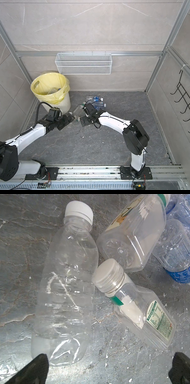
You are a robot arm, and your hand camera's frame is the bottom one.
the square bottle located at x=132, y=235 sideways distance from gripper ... right by 2.7cm
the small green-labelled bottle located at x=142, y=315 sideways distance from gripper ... right by 4.4cm
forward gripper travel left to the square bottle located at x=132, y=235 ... 10.1cm
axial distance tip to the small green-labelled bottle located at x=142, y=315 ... 7.9cm
